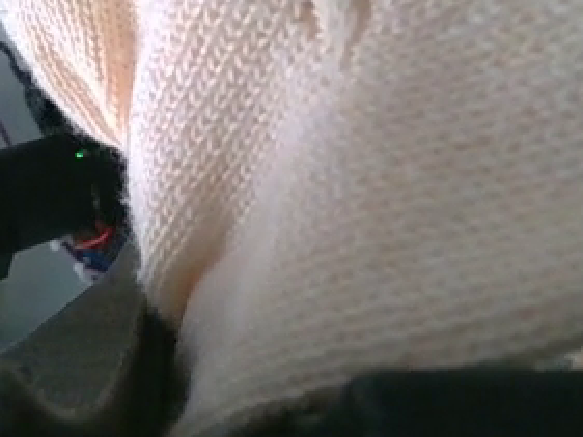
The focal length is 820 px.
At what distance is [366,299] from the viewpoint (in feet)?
0.213

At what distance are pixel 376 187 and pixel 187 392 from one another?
0.088 feet

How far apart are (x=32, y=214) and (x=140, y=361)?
40.1cm

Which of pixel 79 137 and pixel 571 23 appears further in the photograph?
pixel 79 137

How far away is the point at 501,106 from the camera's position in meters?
0.062

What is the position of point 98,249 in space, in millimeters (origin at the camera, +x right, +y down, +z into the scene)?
(-126, 20, 527)

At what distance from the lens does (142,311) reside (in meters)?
0.092

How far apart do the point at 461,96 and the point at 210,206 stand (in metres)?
0.032

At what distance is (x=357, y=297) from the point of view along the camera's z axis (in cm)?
6.5

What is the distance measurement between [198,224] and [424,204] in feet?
0.100

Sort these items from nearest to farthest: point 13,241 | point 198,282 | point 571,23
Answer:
point 571,23, point 198,282, point 13,241

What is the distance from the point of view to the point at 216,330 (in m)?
0.078

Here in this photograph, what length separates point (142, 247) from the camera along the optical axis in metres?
0.093

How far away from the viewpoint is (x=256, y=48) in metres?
0.075

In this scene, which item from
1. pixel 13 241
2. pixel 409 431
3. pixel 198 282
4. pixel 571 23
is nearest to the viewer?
pixel 409 431

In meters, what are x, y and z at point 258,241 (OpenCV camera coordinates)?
(-0.003, 0.002, 0.076)

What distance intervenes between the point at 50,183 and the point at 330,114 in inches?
16.49

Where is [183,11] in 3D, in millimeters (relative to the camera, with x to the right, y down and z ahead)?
(-10, -20, 76)

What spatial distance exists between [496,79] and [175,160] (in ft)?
0.116

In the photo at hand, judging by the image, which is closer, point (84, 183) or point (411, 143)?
point (411, 143)

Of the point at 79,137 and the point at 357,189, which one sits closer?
the point at 357,189

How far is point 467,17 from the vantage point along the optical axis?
0.062m

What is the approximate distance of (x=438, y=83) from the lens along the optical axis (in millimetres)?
64
